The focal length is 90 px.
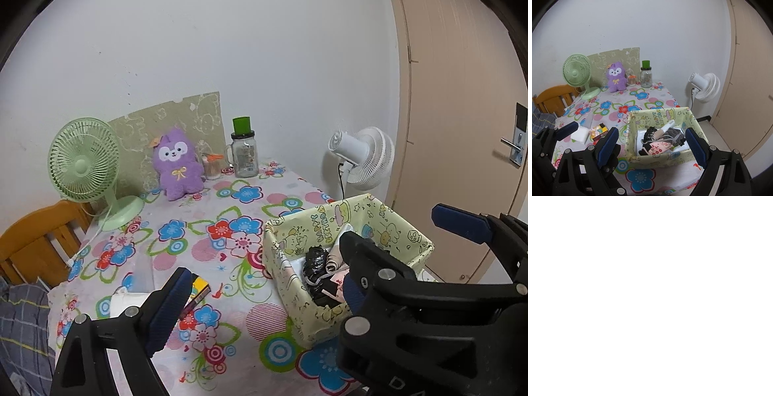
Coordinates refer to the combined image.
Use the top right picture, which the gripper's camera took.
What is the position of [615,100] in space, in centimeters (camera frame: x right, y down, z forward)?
(-21.4, -1.3, 51.4)

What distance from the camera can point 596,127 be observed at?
12.35 inches

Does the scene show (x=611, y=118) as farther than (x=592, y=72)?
No

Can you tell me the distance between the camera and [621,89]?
0.613m

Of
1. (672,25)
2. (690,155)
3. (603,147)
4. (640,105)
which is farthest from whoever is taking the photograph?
(672,25)

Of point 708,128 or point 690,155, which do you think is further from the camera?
point 708,128

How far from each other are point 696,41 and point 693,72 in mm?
309

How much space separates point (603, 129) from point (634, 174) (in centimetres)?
19.6

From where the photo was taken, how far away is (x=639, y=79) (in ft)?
2.445

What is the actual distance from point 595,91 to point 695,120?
2.137 ft

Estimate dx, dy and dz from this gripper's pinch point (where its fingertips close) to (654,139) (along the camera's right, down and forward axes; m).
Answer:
(0.006, 0.066, 0.125)

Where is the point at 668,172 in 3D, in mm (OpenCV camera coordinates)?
(49, 197, 207)

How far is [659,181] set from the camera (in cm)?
18.4

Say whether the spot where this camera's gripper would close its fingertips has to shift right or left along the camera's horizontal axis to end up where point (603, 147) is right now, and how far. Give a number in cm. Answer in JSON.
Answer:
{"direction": "left", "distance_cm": 4.5}

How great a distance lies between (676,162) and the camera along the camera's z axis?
0.202 meters

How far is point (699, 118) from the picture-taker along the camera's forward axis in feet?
4.147

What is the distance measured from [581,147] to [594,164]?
32.8cm

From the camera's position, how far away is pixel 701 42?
2.101 ft

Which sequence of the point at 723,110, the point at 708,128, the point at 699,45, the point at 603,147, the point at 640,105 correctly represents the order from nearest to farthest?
1. the point at 603,147
2. the point at 640,105
3. the point at 699,45
4. the point at 723,110
5. the point at 708,128

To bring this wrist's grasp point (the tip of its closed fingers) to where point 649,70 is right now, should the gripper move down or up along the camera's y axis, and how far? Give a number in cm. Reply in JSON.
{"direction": "up", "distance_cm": 25.1}

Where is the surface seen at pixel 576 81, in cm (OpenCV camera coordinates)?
(-45.9, -13.6, 41.8)

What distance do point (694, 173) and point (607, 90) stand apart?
2.305 feet

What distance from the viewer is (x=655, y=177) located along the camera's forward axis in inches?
7.75

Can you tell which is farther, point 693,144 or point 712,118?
point 712,118

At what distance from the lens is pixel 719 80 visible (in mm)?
613

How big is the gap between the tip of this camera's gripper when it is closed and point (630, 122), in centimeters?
13.5

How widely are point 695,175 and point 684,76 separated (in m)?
0.799
